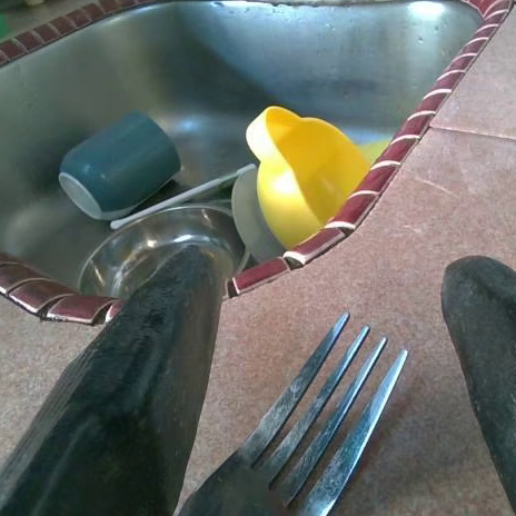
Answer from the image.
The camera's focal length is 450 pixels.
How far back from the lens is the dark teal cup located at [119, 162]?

about 16.4in

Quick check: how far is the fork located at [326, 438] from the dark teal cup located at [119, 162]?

about 15.1in

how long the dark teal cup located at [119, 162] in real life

about 4.3in

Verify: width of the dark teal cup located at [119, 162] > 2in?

yes

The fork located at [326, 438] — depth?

about 3.8in

